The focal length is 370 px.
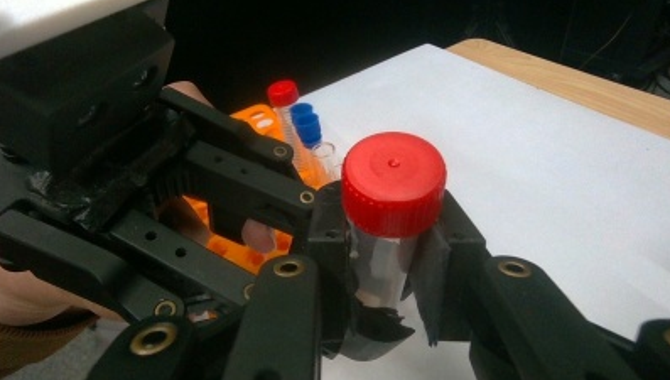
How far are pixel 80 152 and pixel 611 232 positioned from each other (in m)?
0.32

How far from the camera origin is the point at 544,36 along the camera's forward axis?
1359mm

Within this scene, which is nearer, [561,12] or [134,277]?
[134,277]

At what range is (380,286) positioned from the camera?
0.335ft

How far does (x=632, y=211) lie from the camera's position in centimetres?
27.4

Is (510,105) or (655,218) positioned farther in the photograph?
(510,105)

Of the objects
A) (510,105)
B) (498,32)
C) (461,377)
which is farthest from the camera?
(498,32)

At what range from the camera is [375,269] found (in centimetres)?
9.2

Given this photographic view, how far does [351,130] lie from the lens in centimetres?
42.6

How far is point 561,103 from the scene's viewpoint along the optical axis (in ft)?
1.28

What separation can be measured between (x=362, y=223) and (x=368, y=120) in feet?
1.21

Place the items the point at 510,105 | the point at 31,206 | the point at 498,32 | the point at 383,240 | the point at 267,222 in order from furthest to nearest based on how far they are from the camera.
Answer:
the point at 498,32, the point at 510,105, the point at 267,222, the point at 31,206, the point at 383,240

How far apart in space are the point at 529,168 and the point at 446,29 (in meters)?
1.34

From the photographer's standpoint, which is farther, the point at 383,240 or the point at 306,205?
the point at 306,205

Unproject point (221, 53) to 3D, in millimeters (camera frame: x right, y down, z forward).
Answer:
(-284, -343, 927)

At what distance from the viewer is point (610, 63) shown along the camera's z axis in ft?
4.31

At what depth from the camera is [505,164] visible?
33.8cm

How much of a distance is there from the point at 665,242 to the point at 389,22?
1.21 meters

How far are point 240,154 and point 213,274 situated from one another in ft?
0.18

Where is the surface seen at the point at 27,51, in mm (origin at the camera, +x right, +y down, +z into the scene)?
(-77, -35, 94)

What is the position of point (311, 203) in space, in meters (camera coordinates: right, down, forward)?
(-0.008, 0.005, 0.131)

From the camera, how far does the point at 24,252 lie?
0.10 m

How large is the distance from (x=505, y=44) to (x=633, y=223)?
1394 mm
